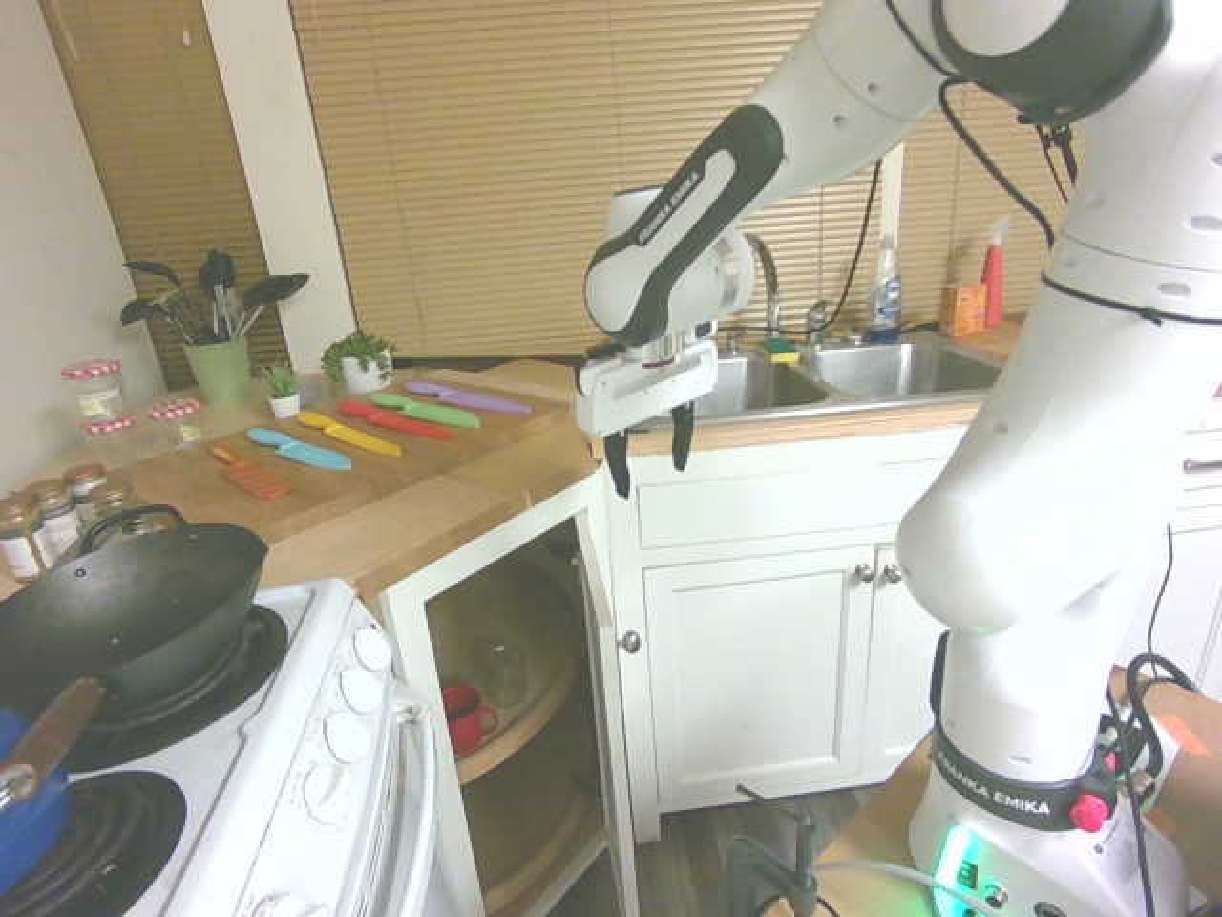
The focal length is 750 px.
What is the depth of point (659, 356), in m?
0.828
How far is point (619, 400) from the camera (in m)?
0.841
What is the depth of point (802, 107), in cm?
53.9
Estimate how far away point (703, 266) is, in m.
0.700
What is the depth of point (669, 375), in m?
0.881
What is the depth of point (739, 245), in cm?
72.9
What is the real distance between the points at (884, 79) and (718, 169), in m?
0.129
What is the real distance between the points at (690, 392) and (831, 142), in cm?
40.0
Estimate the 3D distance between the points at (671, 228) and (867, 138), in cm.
16.2
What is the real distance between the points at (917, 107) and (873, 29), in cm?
6.3
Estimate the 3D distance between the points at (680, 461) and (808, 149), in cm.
46.8
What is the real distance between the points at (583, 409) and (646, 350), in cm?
9.5
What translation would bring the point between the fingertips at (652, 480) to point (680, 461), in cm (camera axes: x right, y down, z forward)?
3.7, -2.4, 0.8
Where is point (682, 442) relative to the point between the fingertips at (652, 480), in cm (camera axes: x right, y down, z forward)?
3.8, -4.8, -0.5
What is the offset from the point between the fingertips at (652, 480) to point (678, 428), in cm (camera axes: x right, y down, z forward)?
3.3, -6.4, -1.0
